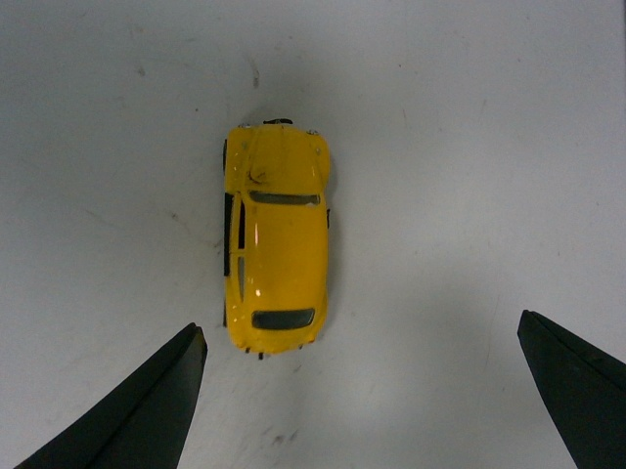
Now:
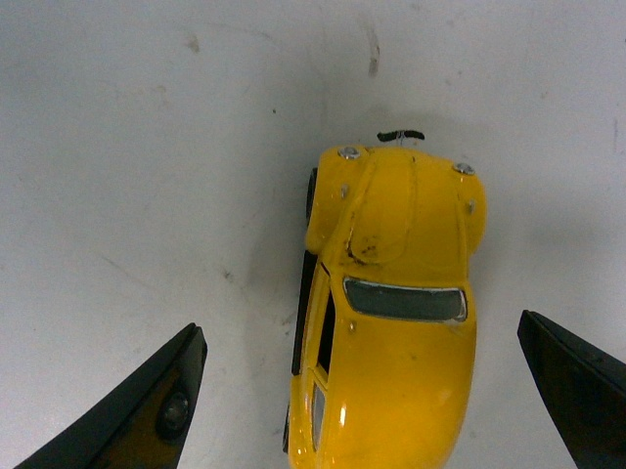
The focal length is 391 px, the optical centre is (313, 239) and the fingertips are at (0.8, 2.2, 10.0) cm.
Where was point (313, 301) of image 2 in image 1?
[232, 216]
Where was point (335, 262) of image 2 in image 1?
[243, 184]
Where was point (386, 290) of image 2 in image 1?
[273, 195]
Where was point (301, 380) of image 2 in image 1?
[230, 270]
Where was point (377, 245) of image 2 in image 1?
[265, 172]
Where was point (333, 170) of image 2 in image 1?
[236, 136]
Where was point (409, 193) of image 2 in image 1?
[281, 143]
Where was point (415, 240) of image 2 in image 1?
[287, 168]
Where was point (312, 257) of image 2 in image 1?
[230, 196]
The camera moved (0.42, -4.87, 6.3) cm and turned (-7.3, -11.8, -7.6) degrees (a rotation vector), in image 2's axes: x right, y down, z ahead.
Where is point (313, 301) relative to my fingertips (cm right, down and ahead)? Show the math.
Match in image 1: (232, 216)
Lens distortion: small
Corrected for the turn = (232, 216) rotated by (7.3, 11.8, 7.6) degrees = (320, 161)
Parallax in y = 161 − 301 = -140 px
Pixels from centre = 161 − 239 = -78 px
Depth = (focal length × move down − pixels from centre × move ahead) ÷ parallax = (391 × (-4.87) − (-78) × 6.3) ÷ (-140) = (-1904.17 − (-491.4)) ÷ (-140) = -1412.77 ÷ (-140) = 10.1 cm
Right of the camera = (x − centre x) × depth ÷ focal length = (313 − 313) × 10.1 ÷ 391 = 0.0 cm
Down from the camera = (y − centre y) × depth ÷ focal length = (301 − 239) × 10.1 ÷ 391 = 1.6 cm
From the fingertips = (right, down, depth) − fingertips = (0.0, 1.6, 10.1) − (0.8, 2.2, 10.0) = (-0.8, -0.6, 0.1) cm
Would the fingertips close on that exact spot? yes
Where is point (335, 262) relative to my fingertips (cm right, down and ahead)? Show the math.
Match in image 1: (243, 184)
Lens distortion: small
Corrected for the turn = (243, 184) rotated by (7.3, 11.8, 7.6) degrees = (335, 129)
Parallax in y = 129 − 262 = -133 px
Pixels from centre = 129 − 239 = -110 px
Depth = (focal length × move down − pixels from centre × move ahead) ÷ parallax = (391 × (-4.87) − (-110) × 6.3) ÷ (-133) = (-1904.17 − (-693)) ÷ (-133) = -1211.17 ÷ (-133) = 9.1 cm
Right of the camera = (x − centre x) × depth ÷ focal length = (335 − 313) × 9.1 ÷ 391 = 0.5 cm
Down from the camera = (y − centre y) × depth ÷ focal length = (262 − 239) × 9.1 ÷ 391 = 0.5 cm
From the fingertips = (right, down, depth) − fingertips = (0.5, 0.5, 9.1) − (0.8, 2.2, 10.0) = (-0.3, -1.7, -0.9) cm
Would the fingertips close on that exact spot? no
